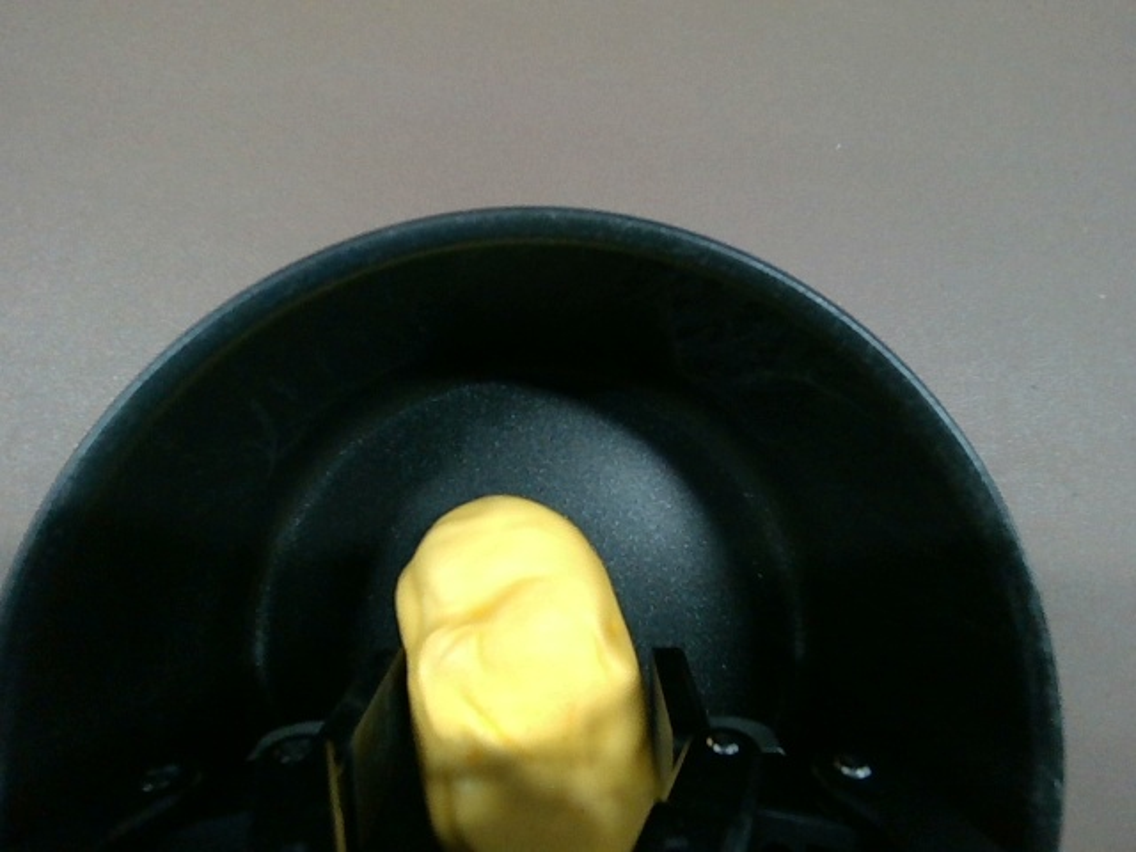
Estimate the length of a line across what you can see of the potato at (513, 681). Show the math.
True size ~ 4.6 cm
Edge pixels: (409, 699), (638, 660)
Size in the image = sqrt((638 - 409)**2 + (699 - 660)**2) = 232 px
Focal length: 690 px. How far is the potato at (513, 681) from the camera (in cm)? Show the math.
Distance from the camera = focal length * true size / size in the image = 690 * 4.6 / 232 = 13.7 cm
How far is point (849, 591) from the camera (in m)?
0.166
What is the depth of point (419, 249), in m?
0.106
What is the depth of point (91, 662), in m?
0.123
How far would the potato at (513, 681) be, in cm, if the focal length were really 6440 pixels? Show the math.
Distance from the camera = focal length * true size / size in the image = 6440 * 4.6 / 232 = 127.7 cm
